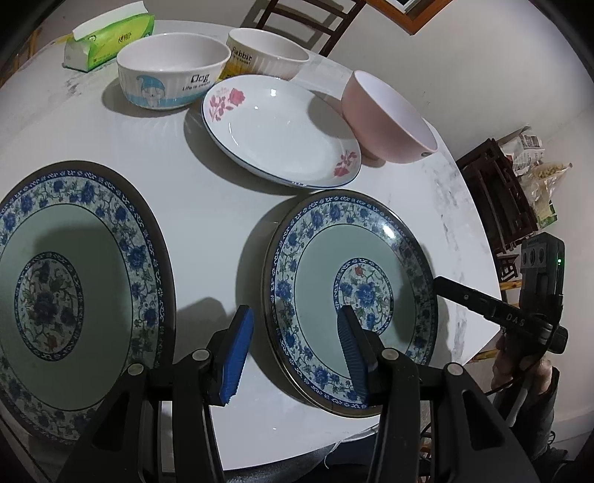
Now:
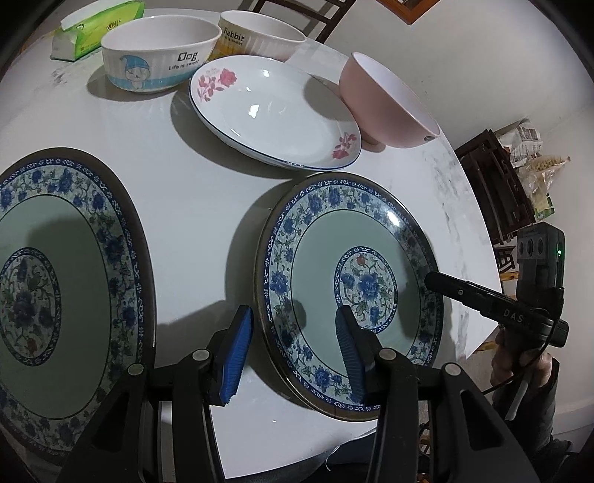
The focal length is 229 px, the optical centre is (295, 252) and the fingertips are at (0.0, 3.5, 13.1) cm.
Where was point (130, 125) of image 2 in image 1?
[147, 142]
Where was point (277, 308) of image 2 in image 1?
[282, 312]
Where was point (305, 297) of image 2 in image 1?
[307, 303]
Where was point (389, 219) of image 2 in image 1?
[387, 232]
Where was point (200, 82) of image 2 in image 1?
[211, 102]
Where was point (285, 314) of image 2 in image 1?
[288, 317]
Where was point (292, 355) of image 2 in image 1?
[294, 354]
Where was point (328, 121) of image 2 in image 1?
[330, 139]
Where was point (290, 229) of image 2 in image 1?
[294, 242]
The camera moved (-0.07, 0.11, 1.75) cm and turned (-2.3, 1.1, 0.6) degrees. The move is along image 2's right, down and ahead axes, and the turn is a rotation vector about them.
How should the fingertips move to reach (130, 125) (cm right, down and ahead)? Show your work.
Match in image 1: (147, 142)
Lens distortion: too large to triangulate
Estimated depth ≈ 12.6 cm
Right of the camera ≈ -13.2 cm
Down from the camera ≈ -10.1 cm
Offset = (right, down, depth) - fingertips = (-13.2, -10.1, 12.6) - (0.0, 3.5, 13.1) = (-13.2, -13.6, -0.5) cm
Between the fingers? no
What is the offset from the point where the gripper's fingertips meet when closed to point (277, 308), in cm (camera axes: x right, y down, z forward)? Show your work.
Match in image 1: (282, 312)
Lens distortion: small
With the camera's turn undone = (282, 312) rotated by (2.3, -1.1, -0.6) degrees = (278, 302)
Parallax in y = 302 - 308 = -6 px, too small to triangulate
Estimated depth ≈ 12.5 cm
Right of the camera = (x - centre x) · depth / focal length = (277 - 295) · 12.5 / 229 = -1.0 cm
Down from the camera = (y - centre y) · depth / focal length = (308 - 252) · 12.5 / 229 = 3.1 cm
Offset = (right, down, depth) - fingertips = (-1.0, 3.1, 12.5) - (0.0, 3.5, 13.1) = (-1.0, -0.4, -0.6) cm
Between the fingers? yes
